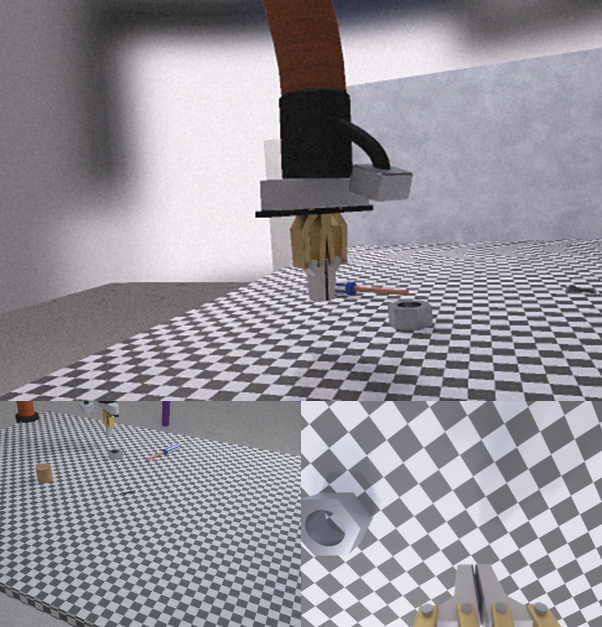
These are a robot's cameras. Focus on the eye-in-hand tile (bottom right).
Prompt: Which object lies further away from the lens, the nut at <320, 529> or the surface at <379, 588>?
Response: surface at <379, 588>

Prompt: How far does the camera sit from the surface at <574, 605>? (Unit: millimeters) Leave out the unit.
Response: 166

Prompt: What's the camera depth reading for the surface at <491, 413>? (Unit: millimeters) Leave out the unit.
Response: 118

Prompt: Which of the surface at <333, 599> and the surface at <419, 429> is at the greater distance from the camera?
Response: surface at <333, 599>

